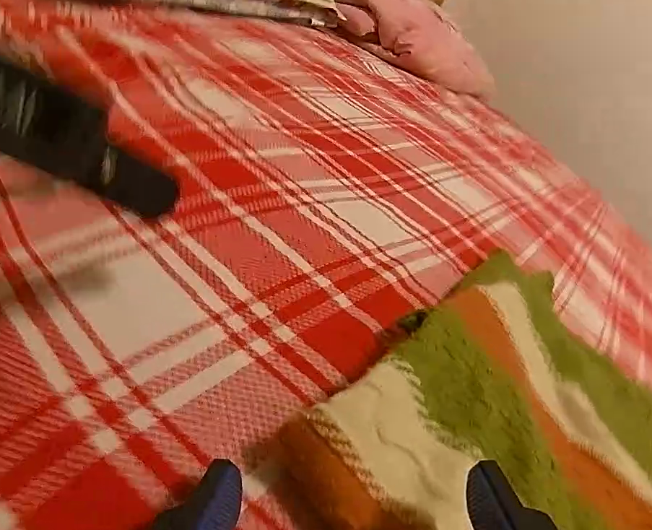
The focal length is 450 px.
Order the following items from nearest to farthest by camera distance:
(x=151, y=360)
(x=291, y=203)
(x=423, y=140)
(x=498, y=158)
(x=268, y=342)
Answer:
(x=151, y=360) → (x=268, y=342) → (x=291, y=203) → (x=423, y=140) → (x=498, y=158)

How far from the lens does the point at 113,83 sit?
0.938ft

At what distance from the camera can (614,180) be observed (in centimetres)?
161.2

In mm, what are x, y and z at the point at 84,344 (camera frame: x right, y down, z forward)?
(-80, 23, 129)

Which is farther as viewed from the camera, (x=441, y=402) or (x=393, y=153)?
(x=393, y=153)

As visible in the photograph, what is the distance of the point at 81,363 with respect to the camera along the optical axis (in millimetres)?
123

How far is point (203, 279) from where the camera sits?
0.574 feet

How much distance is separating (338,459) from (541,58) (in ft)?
6.370

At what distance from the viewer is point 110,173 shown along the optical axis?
0.110 meters

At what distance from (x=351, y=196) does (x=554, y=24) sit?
1.801 meters

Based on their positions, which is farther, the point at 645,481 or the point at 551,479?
the point at 645,481

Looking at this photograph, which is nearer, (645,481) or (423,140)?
(645,481)

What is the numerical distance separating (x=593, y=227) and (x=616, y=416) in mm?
520

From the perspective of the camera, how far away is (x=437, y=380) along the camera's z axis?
6.11 inches

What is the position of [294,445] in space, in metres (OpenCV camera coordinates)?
(-0.009, 0.051, 0.119)

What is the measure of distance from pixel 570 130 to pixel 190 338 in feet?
6.346

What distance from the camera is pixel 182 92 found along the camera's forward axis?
0.316 m

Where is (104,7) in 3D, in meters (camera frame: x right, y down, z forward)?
(-0.299, -0.367, 0.477)

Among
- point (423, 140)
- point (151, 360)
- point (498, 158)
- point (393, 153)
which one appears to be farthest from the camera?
point (498, 158)

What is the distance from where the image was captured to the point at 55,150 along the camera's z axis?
0.226 feet

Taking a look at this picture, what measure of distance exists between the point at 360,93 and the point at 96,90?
0.346 m

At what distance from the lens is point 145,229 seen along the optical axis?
18.3 centimetres

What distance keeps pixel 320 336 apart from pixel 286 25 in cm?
75.0
